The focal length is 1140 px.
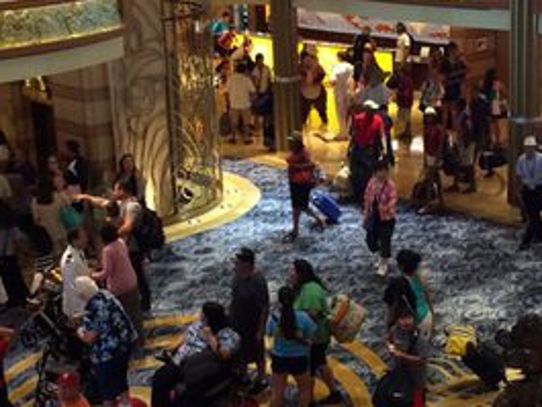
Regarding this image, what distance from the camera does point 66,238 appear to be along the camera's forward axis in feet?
42.0

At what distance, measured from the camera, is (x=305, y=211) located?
50.7 ft

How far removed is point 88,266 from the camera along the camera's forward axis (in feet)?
36.8

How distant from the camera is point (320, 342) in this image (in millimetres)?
9596

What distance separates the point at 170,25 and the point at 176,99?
1056mm

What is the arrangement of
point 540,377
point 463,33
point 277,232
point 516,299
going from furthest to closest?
point 463,33 > point 277,232 > point 516,299 > point 540,377

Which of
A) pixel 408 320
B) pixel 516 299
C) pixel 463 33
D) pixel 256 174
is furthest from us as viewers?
pixel 463 33

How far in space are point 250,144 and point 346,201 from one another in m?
4.50

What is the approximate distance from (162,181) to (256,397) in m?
6.29

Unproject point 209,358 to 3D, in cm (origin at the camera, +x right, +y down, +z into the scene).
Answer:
(-51, 130, 968)

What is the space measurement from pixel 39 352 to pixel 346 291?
3.36 metres

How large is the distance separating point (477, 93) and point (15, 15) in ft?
26.0

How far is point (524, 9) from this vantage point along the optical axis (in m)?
14.8

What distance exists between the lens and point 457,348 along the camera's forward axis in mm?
10269

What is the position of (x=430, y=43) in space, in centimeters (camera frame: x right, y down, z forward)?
(307, -307, 2173)

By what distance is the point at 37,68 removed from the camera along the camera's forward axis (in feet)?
43.0

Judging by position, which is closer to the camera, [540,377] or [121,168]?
[540,377]

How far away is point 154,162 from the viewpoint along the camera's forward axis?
16068mm

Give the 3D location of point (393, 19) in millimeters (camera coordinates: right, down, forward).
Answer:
(1787, -2684, 16477)

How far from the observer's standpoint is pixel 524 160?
13.6 meters

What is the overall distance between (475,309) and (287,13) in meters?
7.63

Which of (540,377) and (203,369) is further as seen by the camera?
(203,369)

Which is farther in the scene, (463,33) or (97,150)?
(463,33)
